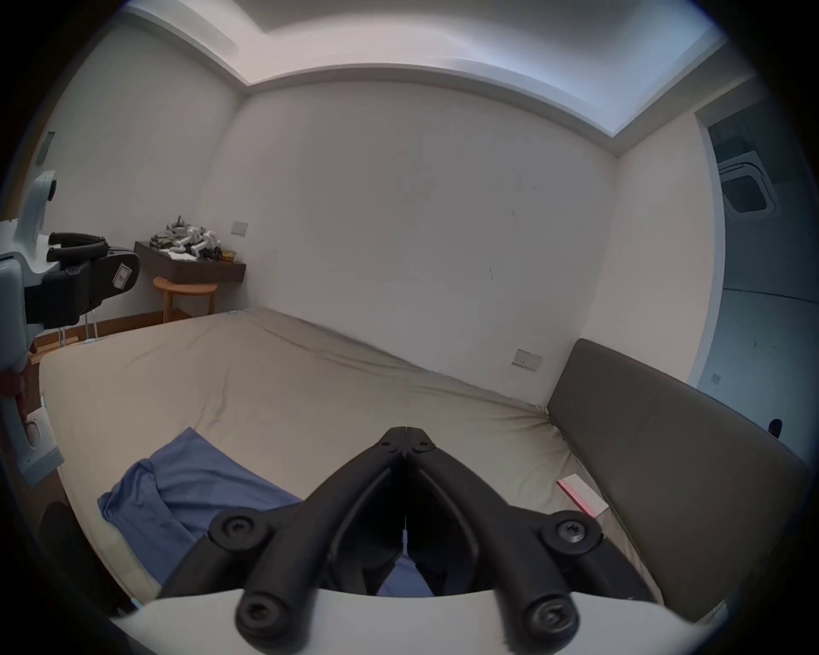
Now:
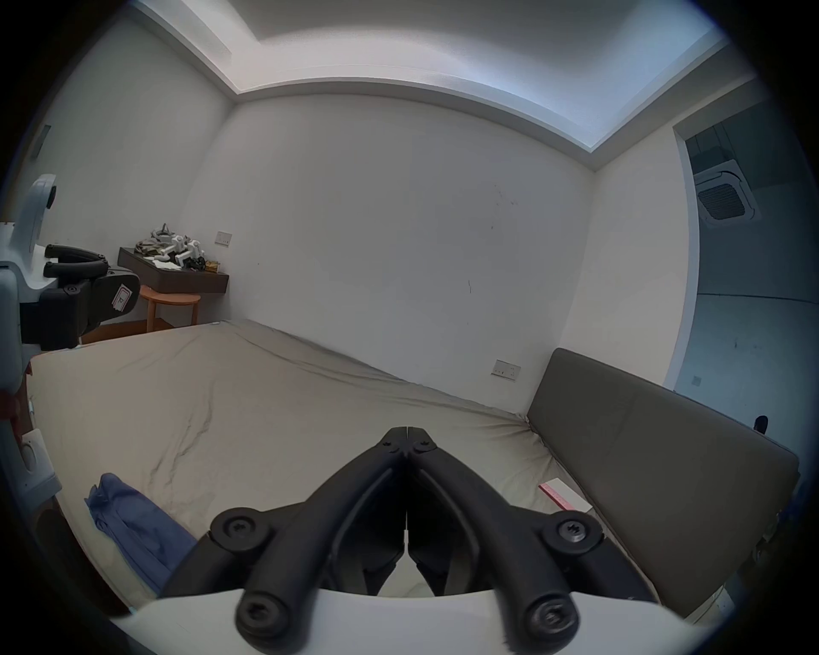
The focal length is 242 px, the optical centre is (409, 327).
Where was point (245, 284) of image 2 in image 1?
[262, 272]
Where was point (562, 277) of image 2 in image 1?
[585, 265]
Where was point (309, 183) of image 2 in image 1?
[324, 170]
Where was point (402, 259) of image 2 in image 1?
[421, 245]
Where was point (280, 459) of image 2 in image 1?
[293, 450]
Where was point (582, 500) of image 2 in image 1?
[599, 498]
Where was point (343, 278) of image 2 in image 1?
[361, 265]
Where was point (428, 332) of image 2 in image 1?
[447, 320]
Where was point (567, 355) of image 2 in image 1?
[589, 346]
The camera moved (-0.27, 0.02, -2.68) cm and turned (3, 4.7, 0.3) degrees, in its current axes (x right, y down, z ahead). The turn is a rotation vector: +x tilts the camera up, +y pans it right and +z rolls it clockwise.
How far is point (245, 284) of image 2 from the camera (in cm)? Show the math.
Match in image 1: (262, 272)
Lens distortion: too large to triangulate
Depth by eye ≈ 143.3 cm
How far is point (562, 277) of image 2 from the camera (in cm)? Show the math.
Match in image 1: (585, 265)
Lens distortion: too large to triangulate
Depth by eye ≈ 131.9 cm
